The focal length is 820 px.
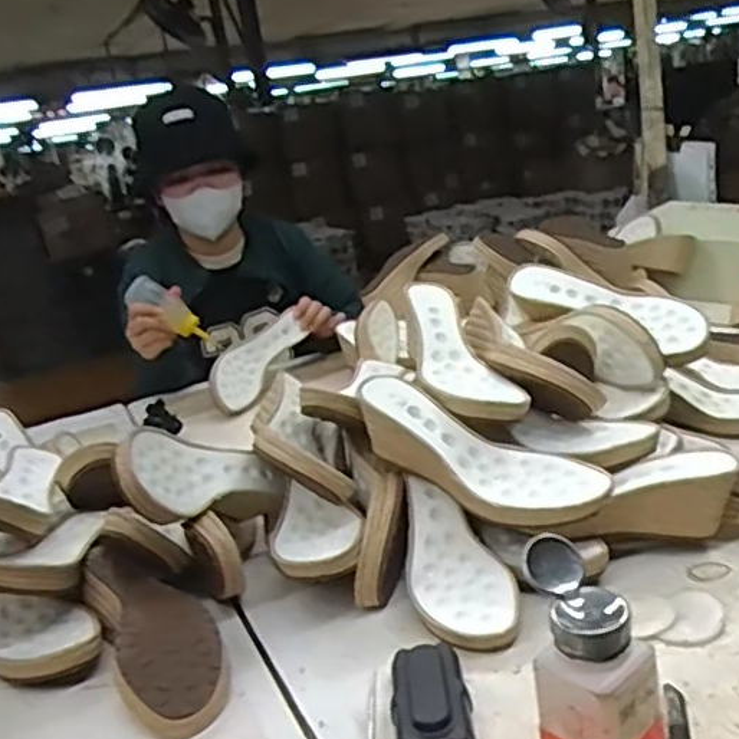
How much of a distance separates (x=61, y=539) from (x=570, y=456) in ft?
1.544

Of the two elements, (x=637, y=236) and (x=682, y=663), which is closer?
(x=682, y=663)

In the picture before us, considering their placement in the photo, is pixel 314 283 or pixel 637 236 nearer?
pixel 637 236

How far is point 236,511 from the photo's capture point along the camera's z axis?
0.793 metres

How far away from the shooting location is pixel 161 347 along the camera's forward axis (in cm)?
128.9

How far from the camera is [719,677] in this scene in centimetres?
54.3

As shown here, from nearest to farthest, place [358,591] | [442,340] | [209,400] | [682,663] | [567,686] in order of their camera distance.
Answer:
[567,686], [682,663], [358,591], [442,340], [209,400]

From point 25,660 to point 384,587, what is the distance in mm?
290

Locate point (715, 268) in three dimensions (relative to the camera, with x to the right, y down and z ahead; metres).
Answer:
(0.596, -0.175, 1.402)

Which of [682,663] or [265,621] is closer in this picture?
[682,663]

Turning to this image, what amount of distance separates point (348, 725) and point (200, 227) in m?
1.112

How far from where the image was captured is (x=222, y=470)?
764mm

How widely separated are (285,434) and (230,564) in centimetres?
14.3

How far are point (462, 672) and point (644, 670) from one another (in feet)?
0.644

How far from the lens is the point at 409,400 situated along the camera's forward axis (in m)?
0.722

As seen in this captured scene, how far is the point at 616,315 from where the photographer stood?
2.733 feet

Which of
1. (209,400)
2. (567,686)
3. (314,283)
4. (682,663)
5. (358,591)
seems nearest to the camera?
(567,686)

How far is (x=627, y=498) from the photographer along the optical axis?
0.656m

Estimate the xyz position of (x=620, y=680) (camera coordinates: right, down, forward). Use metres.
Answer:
(0.126, 0.157, 0.405)

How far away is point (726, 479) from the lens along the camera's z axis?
25.86 inches

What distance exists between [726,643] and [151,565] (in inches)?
19.20

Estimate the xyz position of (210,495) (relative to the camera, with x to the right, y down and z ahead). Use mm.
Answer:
(-143, 114, 745)

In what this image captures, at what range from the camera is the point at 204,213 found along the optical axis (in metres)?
1.496
